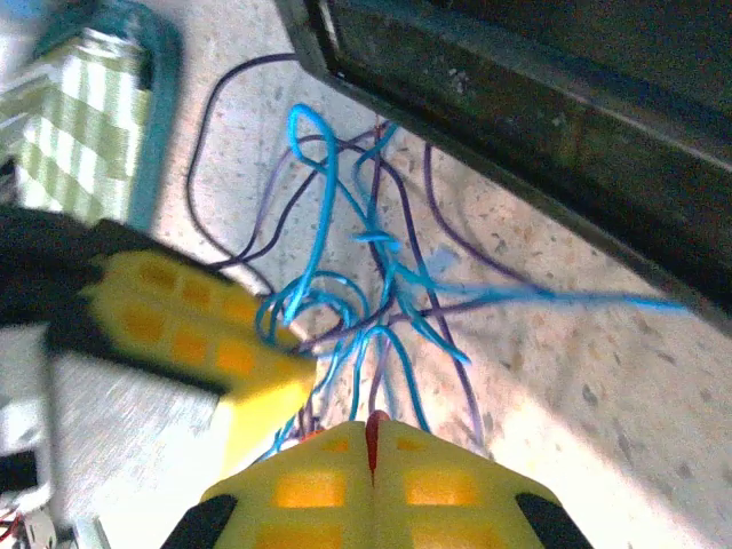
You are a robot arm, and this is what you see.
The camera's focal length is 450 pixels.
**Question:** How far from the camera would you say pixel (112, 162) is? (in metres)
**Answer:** It's about 0.225 m away.

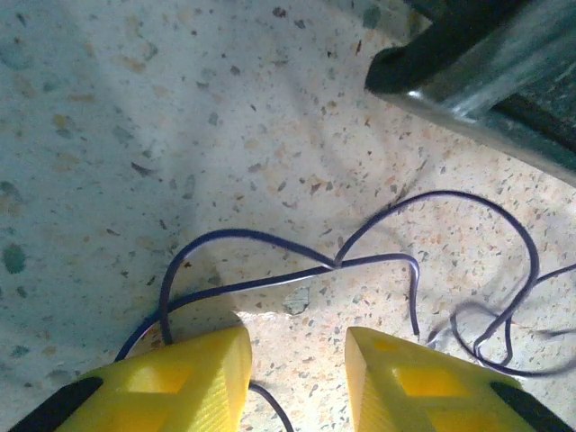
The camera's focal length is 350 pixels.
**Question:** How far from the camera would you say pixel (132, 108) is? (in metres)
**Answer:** It's about 0.062 m away.

